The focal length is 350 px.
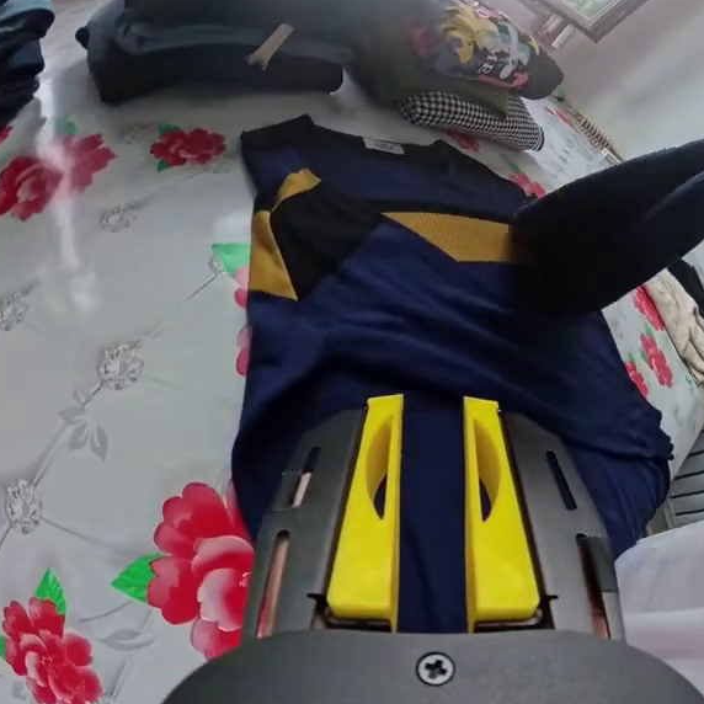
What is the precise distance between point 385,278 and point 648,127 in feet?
7.210

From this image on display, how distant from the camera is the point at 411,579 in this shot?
9.25 inches

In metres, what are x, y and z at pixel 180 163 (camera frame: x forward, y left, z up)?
(0.367, 0.213, 0.223)

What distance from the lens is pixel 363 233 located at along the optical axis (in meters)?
0.380

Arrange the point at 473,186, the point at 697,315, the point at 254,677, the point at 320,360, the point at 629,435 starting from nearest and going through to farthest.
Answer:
the point at 254,677, the point at 320,360, the point at 629,435, the point at 473,186, the point at 697,315

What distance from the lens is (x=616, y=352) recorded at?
49.0 cm

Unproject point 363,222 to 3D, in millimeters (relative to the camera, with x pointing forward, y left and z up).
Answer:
(391, -9, 149)

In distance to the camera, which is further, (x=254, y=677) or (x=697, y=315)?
(x=697, y=315)

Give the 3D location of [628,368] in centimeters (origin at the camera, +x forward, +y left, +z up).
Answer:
(51.3, -51.5, -1.6)

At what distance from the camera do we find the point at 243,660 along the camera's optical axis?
4.5cm

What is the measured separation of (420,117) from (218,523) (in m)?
0.686

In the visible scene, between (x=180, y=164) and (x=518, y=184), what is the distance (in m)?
0.651

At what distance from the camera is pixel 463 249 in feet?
1.458

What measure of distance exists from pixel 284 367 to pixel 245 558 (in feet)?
0.471

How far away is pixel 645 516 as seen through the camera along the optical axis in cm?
35.8

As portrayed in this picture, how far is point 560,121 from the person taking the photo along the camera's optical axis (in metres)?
1.278

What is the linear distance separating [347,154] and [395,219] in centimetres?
13.8

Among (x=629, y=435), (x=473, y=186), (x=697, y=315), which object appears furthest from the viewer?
(x=697, y=315)

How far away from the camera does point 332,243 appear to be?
0.353m

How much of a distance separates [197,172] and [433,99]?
441 mm

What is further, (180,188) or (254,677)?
(180,188)

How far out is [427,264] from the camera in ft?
1.300
